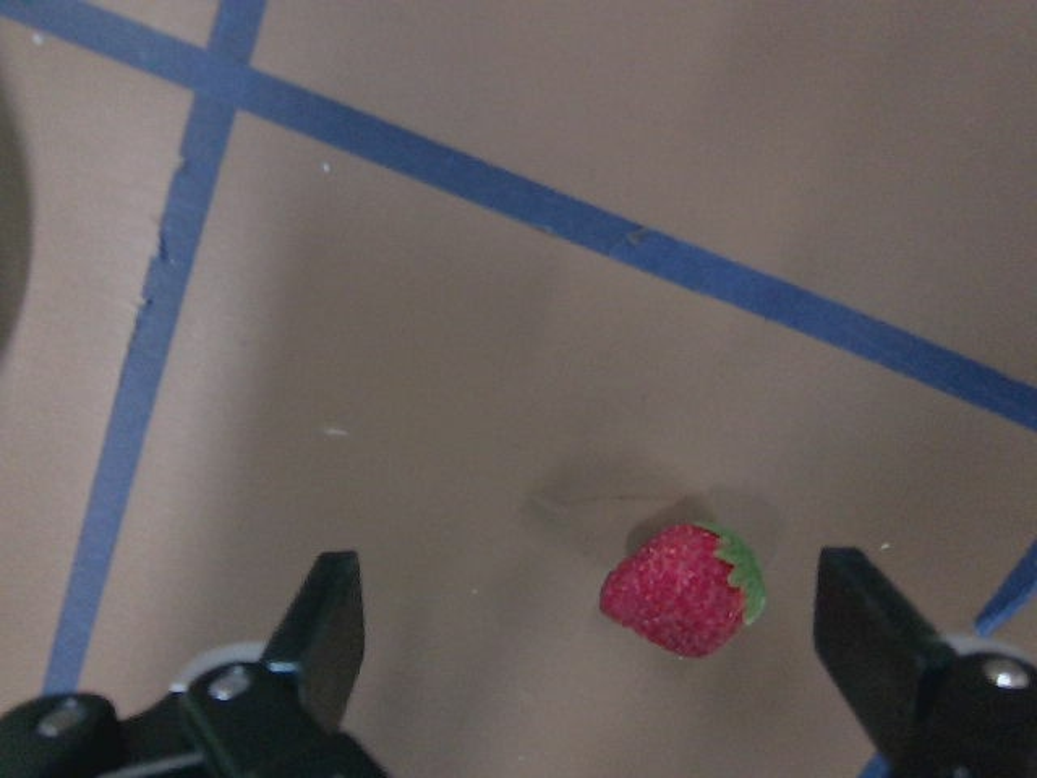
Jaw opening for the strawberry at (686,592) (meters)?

About 0.035 m across.

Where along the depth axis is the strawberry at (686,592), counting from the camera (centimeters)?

18.3 cm.

